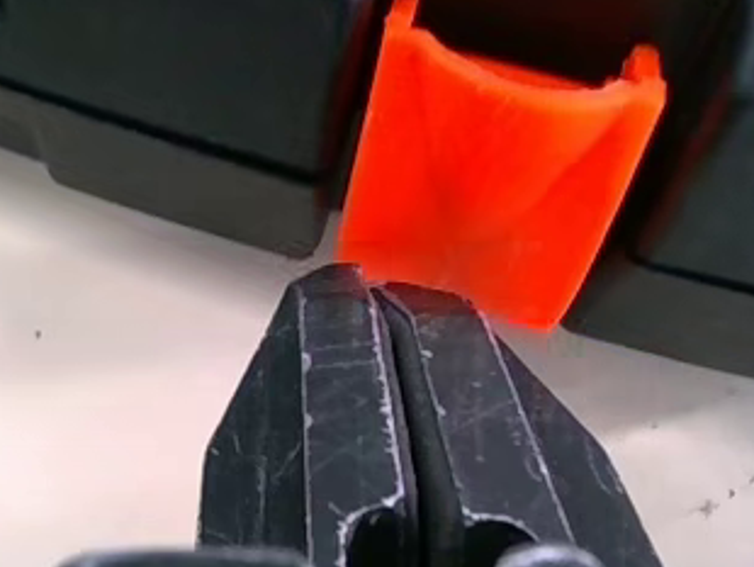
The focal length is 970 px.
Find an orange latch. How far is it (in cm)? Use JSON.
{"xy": [494, 169], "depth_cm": 8.9}
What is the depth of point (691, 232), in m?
0.100
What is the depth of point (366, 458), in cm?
6.4
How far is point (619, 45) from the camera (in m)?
0.089
